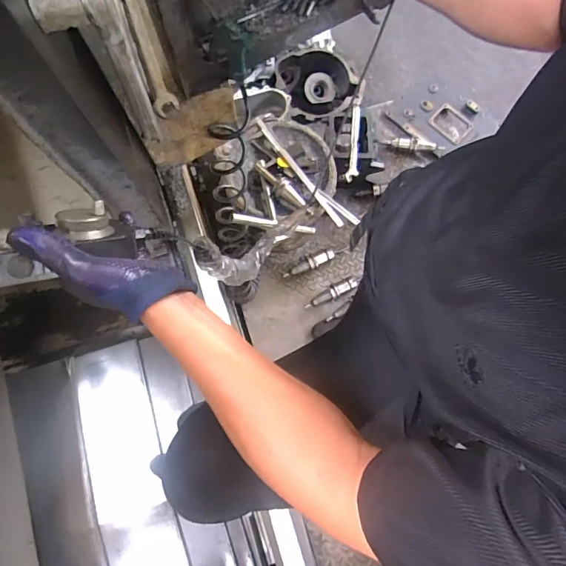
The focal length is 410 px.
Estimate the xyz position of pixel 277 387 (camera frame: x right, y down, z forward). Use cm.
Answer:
(-0.5, 9.2, 36.2)

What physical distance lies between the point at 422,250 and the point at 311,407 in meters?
0.191

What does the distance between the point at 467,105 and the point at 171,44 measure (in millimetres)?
1233

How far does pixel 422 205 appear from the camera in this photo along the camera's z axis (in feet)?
1.507

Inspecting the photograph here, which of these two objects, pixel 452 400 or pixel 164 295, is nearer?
pixel 452 400

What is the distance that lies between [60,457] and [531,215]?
3.720 feet

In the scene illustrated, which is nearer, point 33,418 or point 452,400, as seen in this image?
point 452,400

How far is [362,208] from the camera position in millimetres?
1393

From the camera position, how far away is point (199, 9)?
0.636 metres

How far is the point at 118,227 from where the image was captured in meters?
0.427

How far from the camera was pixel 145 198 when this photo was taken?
0.730 m

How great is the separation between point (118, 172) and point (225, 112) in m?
0.288

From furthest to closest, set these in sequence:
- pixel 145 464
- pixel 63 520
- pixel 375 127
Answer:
1. pixel 375 127
2. pixel 145 464
3. pixel 63 520

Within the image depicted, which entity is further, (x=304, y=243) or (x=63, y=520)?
(x=304, y=243)

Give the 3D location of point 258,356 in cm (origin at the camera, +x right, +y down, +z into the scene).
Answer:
(-2.3, 6.7, 37.6)

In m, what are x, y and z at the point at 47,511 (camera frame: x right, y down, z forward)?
(-0.551, 0.536, 0.966)

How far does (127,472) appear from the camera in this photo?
1066 millimetres

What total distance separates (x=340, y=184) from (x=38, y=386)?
3.455 ft

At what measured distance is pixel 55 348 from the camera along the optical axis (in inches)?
50.77

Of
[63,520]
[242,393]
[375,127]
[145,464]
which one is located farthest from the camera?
[375,127]

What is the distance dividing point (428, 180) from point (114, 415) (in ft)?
3.270

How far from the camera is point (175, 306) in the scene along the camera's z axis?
369 millimetres

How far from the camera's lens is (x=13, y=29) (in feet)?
1.222
